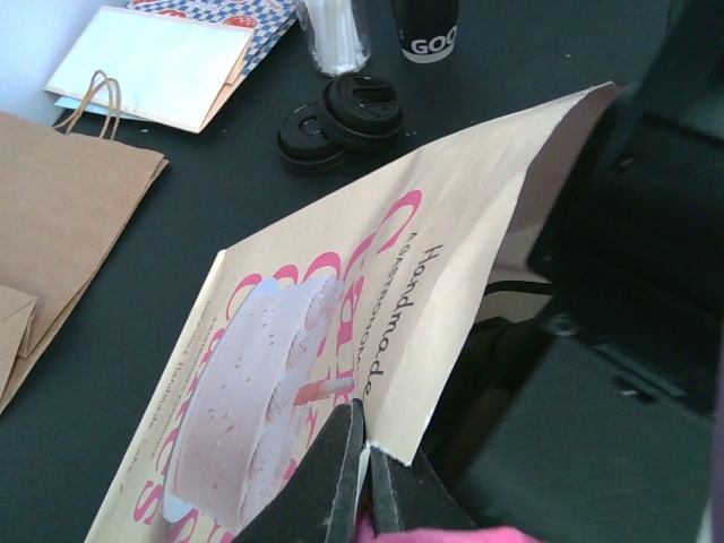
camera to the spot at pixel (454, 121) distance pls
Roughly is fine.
46 centimetres
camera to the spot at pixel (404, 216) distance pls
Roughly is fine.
13 centimetres
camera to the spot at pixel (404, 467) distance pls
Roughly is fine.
7 centimetres
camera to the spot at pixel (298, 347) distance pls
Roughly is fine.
17 centimetres
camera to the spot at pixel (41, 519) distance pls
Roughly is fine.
34 centimetres
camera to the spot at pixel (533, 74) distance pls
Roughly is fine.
48 centimetres
